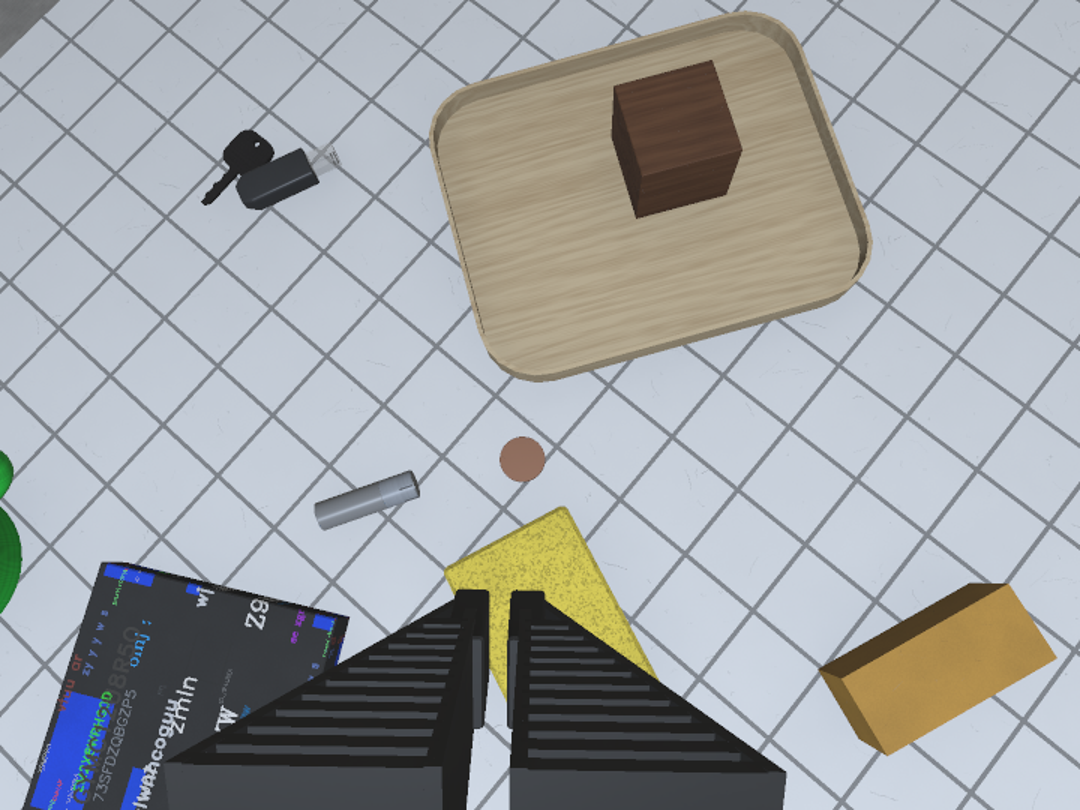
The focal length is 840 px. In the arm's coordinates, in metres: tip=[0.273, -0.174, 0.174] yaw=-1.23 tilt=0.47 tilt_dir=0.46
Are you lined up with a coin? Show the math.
Coin: at (522, 459)
Spot straight below the gripper: (546, 602)
Gap right in the picture ≈ -0.014 m
Gap up in the picture ≈ 0.069 m
Picture right, in the arm's axes = (cos(yaw), sin(yaw)) = (cos(-1.23), sin(-1.23)) = (0.334, -0.942)
Picture up, in the arm's axes = (-sin(yaw), cos(yaw)) = (0.942, 0.334)
Move = gap right * picture right + gap up * picture up = -0.014 * (0.334, -0.942) + 0.069 * (0.942, 0.334) = (0.060, 0.036) m
Goal = tip + move = (0.273, -0.174) + (0.060, 0.036) = (0.333, -0.138) m
Distance to move = sqrt(0.060^2 + 0.036^2) = 0.070 m
Lined up (within 0.02 m)? 0.070 >= 0.02, so no
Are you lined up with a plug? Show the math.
Plug: at (285, 176)
Spot straight below the gripper: (546, 602)
Gap right in the picture ≈ -0.143 m
Gap up in the picture ≈ 0.217 m
Picture right, in the arm's axes = (cos(yaw), sin(yaw)) = (cos(-1.23), sin(-1.23)) = (0.334, -0.942)
Picture up, in the arm's axes = (-sin(yaw), cos(yaw)) = (0.942, 0.334)
Move = gap right * picture right + gap up * picture up = -0.143 * (0.334, -0.942) + 0.217 * (0.942, 0.334) = (0.157, 0.207) m
Goal = tip + move = (0.273, -0.174) + (0.157, 0.207) = (0.430, 0.033) m
Distance to move = sqrt(0.157^2 + 0.207^2) = 0.260 m
Lined up (within 0.02 m)? 0.260 >= 0.02, so no
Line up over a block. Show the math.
Block: at (936, 665)
Spot straight below the gripper: (546, 602)
Gap right in the picture ≈ 0.165 m
Gap up in the picture ≈ -0.022 m
Picture right, in the arm's axes = (cos(yaw), sin(yaw)) = (cos(-1.23), sin(-1.23)) = (0.334, -0.942)
Picture up, in the arm's axes = (-sin(yaw), cos(yaw)) = (0.942, 0.334)
Move = gap right * picture right + gap up * picture up = 0.165 * (0.334, -0.942) + (-0.022) * (0.942, 0.334) = (0.034, -0.163) m
Goal = tip + move = (0.273, -0.174) + (0.034, -0.163) = (0.307, -0.337) m
Distance to move = sqrt(0.034^2 + (-0.163)^2) = 0.167 m
Lined up already (within 0.02 m)? 0.167 >= 0.02, so no
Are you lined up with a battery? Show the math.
Battery: at (366, 500)
Spot straight below the gripper: (546, 602)
Gap right in the picture ≈ -0.089 m
Gap up in the picture ≈ 0.046 m
Picture right, in the arm's axes = (cos(yaw), sin(yaw)) = (cos(-1.23), sin(-1.23)) = (0.334, -0.942)
Picture up, in the arm's axes = (-sin(yaw), cos(yaw)) = (0.942, 0.334)
Move = gap right * picture right + gap up * picture up = -0.089 * (0.334, -0.942) + 0.046 * (0.942, 0.334) = (0.014, 0.099) m
Goal = tip + move = (0.273, -0.174) + (0.014, 0.099) = (0.287, -0.075) m
Distance to move = sqrt(0.014^2 + 0.099^2) = 0.100 m
Lined up (within 0.02 m)? 0.100 >= 0.02, so no
